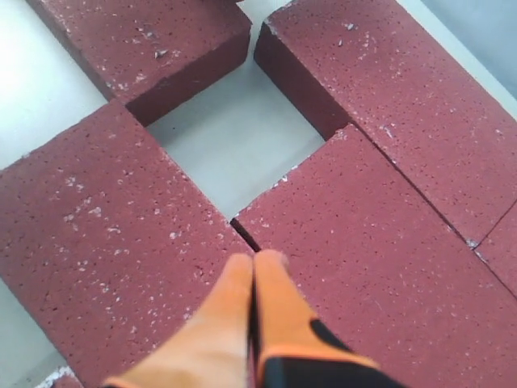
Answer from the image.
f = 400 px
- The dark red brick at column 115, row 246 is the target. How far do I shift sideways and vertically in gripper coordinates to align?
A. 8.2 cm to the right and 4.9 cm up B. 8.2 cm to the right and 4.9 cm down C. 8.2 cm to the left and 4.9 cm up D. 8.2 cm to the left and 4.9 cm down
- D
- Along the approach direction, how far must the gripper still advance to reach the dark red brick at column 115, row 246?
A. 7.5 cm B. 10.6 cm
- B
